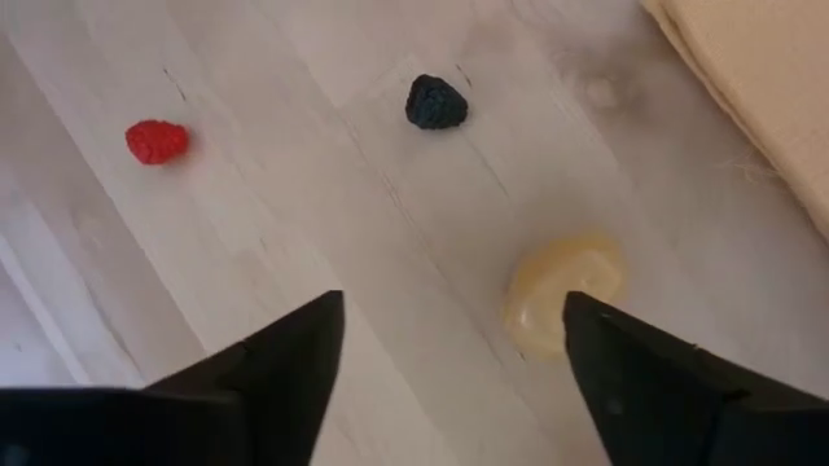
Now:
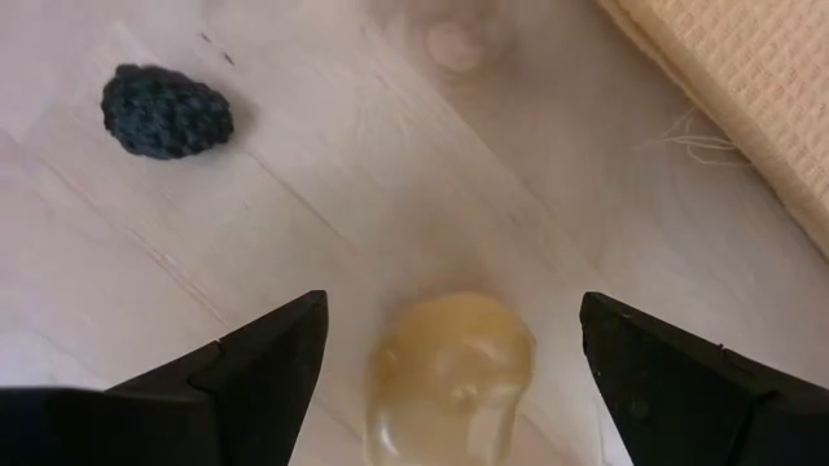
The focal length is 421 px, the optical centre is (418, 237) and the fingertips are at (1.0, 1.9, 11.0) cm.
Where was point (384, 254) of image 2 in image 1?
[531, 213]
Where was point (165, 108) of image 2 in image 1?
[441, 100]
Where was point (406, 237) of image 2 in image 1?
[548, 203]
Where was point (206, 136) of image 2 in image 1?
[451, 120]
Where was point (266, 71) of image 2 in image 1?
[488, 91]
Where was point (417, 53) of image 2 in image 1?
[580, 93]
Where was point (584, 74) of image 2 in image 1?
[683, 119]
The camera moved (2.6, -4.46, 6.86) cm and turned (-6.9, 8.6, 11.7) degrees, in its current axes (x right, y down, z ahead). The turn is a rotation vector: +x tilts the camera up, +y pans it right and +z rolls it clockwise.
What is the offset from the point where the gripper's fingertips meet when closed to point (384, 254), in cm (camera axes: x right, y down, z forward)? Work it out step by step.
In image 1: (531, 213)
Lens distortion: small
With the camera's turn undone = (531, 213) rotated by (6.9, -8.6, -11.7) degrees = (455, 147)
Shift in y = 147 - 254 = -107 px
Pixels from centre = 147 - 237 = -90 px
Depth = (focal length · move down - pixels from centre · move ahead) / shift = (421 · (-4.46) - (-90) · 6.86) / (-107) = (-1877.66 - (-617.4)) / (-107) = -1260.26 / (-107) = 11.8 cm
Right of the camera = (x - centre x) · depth / focal length = (384 - 418) · 11.8 / 421 = -1.0 cm
Down from the camera = (y - centre y) · depth / focal length = (254 - 237) · 11.8 / 421 = 0.5 cm
From the fingertips = (right, down, depth) - fingertips = (-1.0, 0.5, 11.8) - (1.0, 1.9, 11.0) = (-2.0, -1.4, 0.8) cm
If I closed now, would that point be between the fingertips? maybe
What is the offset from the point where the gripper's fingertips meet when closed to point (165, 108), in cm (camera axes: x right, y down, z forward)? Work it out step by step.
In image 1: (441, 100)
Lens distortion: small
With the camera's turn undone = (441, 100) rotated by (6.9, -8.6, -11.7) degrees = (342, 45)
Shift in x = 342 - 165 = 177 px
Pixels from centre = 342 - 418 = -76 px
Depth = (focal length · move right - pixels from centre · move ahead) / shift = (421 · 2.6 - (-76) · 6.86) / 177 = (1094.6 - (-521.36)) / 177 = 1615.96 / 177 = 9.1 cm
Right of the camera = (x - centre x) · depth / focal length = (165 - 418) · 9.1 / 421 = -5.5 cm
Down from the camera = (y - centre y) · depth / focal length = (108 - 237) · 9.1 / 421 = -2.8 cm
From the fingertips = (right, down, depth) - fingertips = (-5.5, -2.8, 9.1) - (1.0, 1.9, 11.0) = (-6.5, -4.7, -1.9) cm
If I closed now, would that point be between the fingertips? no
